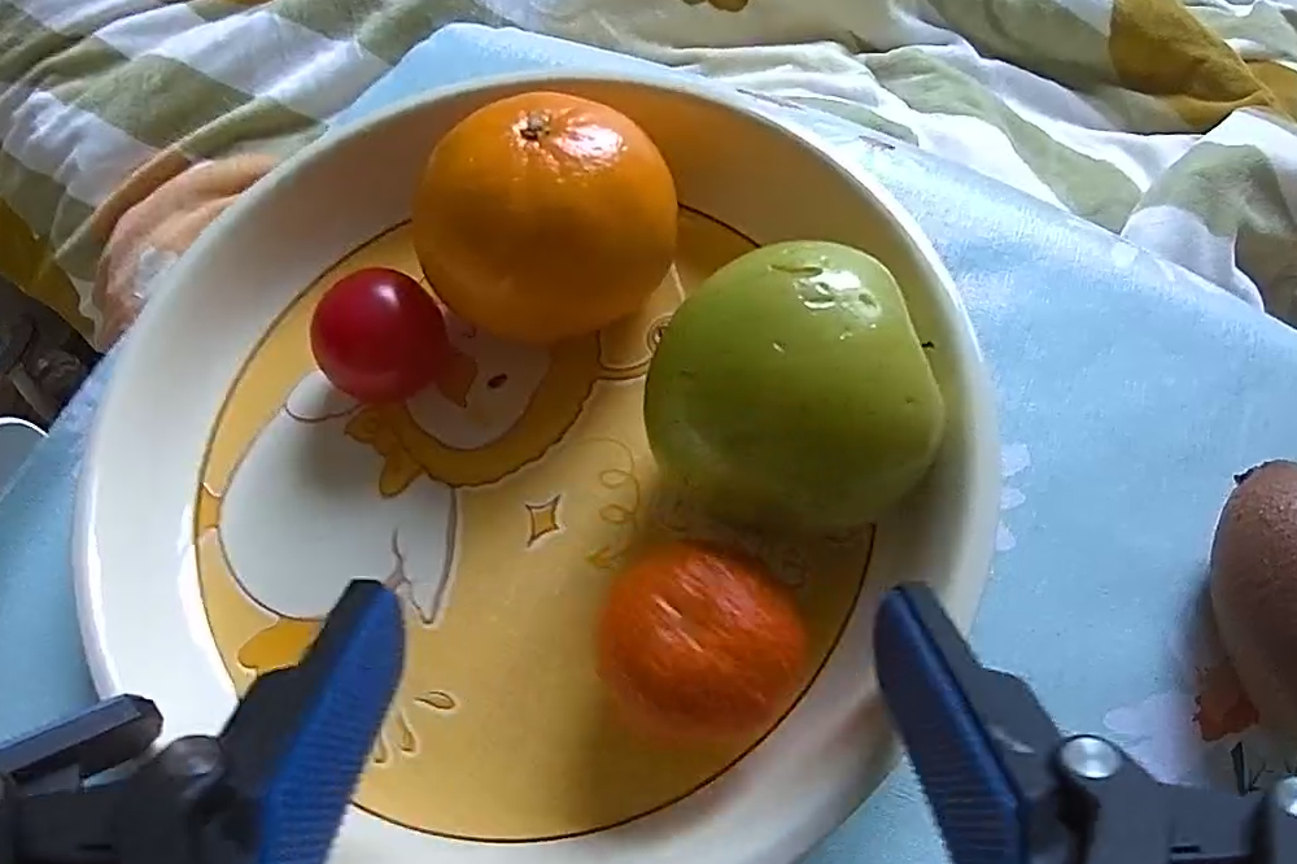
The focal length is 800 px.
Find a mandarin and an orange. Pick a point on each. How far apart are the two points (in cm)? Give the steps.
Mandarin: pixel (706, 645), depth ≈ 12.1 cm
Orange: pixel (547, 212), depth ≈ 15.3 cm
Offset across the image ≈ 8.0 cm
Depth offset = 15.3 - 12.1 = 3.2 cm
Total distance = √(offset across the image² + depth offset²) = √(8.0² + 3.2²) = 8.6 cm
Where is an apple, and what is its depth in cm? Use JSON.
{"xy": [793, 393], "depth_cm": 12.6}
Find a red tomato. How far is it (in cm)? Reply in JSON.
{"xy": [381, 341], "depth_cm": 17.0}
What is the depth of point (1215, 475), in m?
0.157
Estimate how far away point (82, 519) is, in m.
0.148
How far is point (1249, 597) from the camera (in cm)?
12.2
